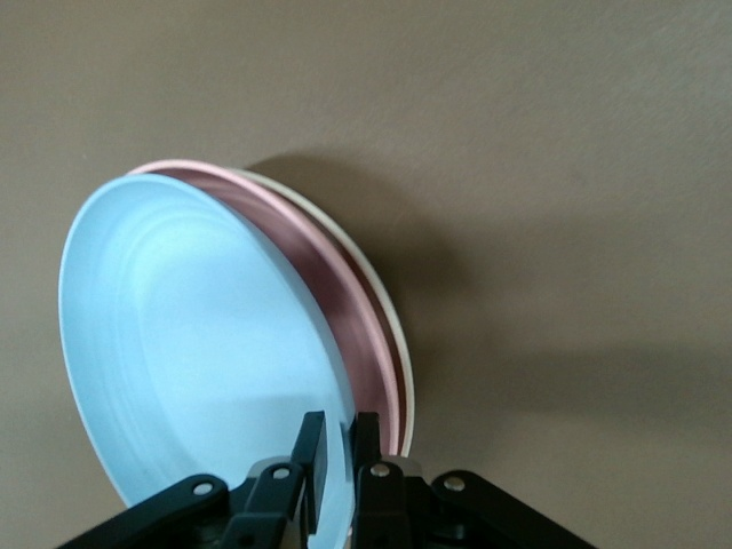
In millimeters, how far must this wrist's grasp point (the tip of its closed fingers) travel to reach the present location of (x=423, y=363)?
53

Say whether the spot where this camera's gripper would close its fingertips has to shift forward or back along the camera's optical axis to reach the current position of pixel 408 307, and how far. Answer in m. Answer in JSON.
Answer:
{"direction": "forward", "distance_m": 0.031}

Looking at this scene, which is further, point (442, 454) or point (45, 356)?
point (45, 356)

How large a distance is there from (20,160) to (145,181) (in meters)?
0.199

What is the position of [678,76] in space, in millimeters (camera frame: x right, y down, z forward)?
(100, -65, 141)

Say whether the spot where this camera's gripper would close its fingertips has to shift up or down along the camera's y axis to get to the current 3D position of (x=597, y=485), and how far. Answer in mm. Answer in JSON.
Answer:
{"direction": "down", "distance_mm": 25}

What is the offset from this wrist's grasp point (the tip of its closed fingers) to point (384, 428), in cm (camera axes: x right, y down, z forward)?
(1.7, -0.1, 0.6)

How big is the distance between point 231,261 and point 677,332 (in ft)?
0.575

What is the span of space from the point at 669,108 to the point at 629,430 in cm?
11.7

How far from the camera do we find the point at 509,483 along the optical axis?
7.48 inches

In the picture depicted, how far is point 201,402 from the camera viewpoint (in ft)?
0.734

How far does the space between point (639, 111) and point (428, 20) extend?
3.30 inches

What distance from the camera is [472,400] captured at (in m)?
0.192

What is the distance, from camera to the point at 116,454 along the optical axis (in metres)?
0.229

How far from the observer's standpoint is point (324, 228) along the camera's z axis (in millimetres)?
194

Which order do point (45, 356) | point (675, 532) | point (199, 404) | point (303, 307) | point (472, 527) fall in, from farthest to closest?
point (45, 356), point (199, 404), point (675, 532), point (303, 307), point (472, 527)

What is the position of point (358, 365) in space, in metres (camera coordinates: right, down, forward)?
(-0.004, 0.033, 0.165)

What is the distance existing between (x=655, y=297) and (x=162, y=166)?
0.208 meters

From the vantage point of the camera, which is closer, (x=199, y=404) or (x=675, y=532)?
(x=675, y=532)

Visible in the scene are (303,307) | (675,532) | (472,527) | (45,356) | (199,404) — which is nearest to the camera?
(472,527)

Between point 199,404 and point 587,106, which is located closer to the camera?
point 587,106

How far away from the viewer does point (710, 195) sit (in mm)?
143

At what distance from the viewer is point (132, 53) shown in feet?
0.776

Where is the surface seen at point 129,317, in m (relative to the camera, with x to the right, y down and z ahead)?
(-0.125, 0.021, 0.229)

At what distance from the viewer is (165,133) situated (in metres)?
0.237

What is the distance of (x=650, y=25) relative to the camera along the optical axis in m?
0.142

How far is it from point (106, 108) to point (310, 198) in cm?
14.6
